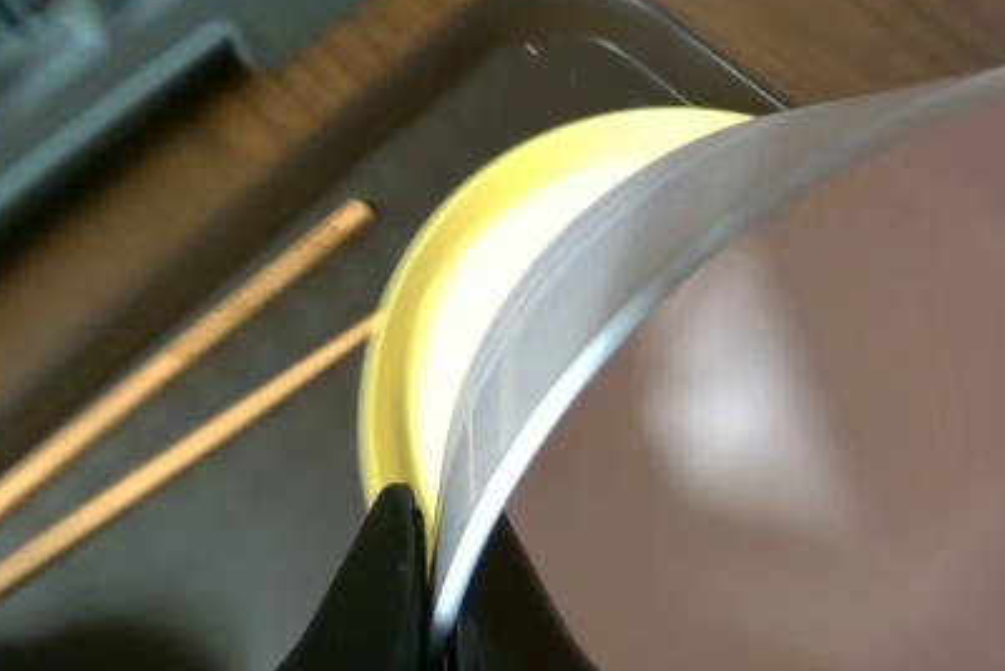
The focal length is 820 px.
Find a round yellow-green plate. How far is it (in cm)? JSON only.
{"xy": [503, 217], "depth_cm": 24.9}
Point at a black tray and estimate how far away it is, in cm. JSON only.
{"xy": [207, 571], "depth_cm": 22.3}
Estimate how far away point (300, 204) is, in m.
0.264
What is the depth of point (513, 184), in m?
0.249
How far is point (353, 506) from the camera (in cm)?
22.8
